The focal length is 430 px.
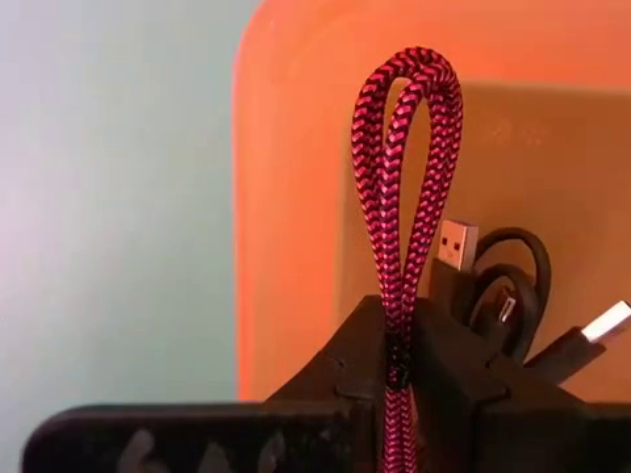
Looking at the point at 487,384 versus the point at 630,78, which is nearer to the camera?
the point at 487,384

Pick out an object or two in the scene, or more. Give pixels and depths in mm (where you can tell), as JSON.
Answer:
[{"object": "black cable", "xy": [510, 284]}, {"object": "red braided cable", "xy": [404, 157]}, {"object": "orange bin", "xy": [565, 157], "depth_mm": 142}]

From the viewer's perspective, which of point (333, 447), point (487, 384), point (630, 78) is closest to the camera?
point (333, 447)

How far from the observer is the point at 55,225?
0.524ft

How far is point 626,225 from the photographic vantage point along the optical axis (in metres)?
0.145

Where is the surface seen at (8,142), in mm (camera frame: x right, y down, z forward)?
(-104, -32, 156)

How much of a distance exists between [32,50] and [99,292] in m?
0.085

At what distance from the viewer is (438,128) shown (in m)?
0.089

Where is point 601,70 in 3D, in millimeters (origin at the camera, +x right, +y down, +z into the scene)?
(98, -57, 137)

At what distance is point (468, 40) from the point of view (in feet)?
0.458

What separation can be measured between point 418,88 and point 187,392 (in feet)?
0.459

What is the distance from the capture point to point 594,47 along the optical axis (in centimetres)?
13.6

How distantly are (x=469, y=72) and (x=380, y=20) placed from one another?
3.5 centimetres

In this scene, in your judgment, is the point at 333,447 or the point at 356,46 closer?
the point at 333,447

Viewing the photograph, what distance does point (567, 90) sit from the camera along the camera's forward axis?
138 millimetres

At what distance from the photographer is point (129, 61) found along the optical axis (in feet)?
0.492

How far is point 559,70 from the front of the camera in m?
0.137

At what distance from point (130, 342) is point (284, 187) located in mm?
82
